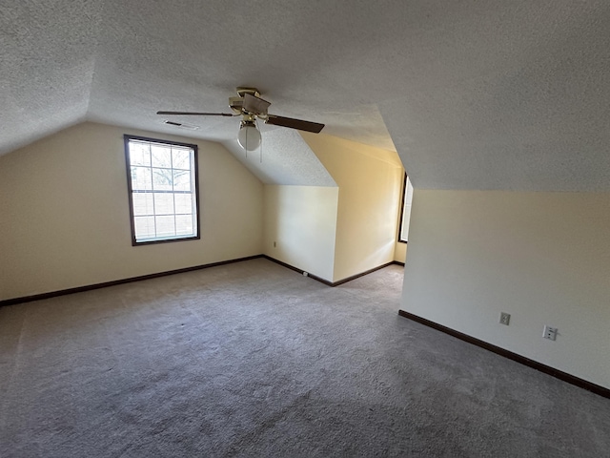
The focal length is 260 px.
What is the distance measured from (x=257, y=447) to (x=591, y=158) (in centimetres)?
293

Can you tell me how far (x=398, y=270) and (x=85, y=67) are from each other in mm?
4995

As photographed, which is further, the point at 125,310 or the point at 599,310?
the point at 125,310

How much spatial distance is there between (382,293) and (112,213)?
160 inches

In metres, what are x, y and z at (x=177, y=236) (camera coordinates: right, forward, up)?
(-2.17, 4.41, -0.12)

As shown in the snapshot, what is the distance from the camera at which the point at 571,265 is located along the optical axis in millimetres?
2166

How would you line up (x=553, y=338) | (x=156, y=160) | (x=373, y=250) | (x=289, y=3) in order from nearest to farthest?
(x=289, y=3) → (x=553, y=338) → (x=156, y=160) → (x=373, y=250)

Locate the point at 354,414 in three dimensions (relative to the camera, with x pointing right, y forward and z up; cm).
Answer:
(34, 179, -128)

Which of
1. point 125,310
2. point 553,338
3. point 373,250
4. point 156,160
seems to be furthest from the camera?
point 373,250

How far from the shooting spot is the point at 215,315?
3.07m

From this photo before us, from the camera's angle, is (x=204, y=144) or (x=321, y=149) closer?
(x=321, y=149)

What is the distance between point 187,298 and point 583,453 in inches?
151

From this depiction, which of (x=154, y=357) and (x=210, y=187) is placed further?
(x=210, y=187)

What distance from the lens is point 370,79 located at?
5.50ft

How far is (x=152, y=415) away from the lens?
1726 millimetres

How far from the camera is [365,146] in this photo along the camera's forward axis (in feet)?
12.7

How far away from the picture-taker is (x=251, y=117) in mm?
2107

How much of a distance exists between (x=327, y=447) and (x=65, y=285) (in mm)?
3807

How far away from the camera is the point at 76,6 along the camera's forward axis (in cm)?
101

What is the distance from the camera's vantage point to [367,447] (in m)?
1.56

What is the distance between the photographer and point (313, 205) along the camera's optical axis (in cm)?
431

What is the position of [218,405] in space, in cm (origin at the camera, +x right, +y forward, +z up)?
(-61, 182, -124)

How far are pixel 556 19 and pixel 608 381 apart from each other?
8.79 ft
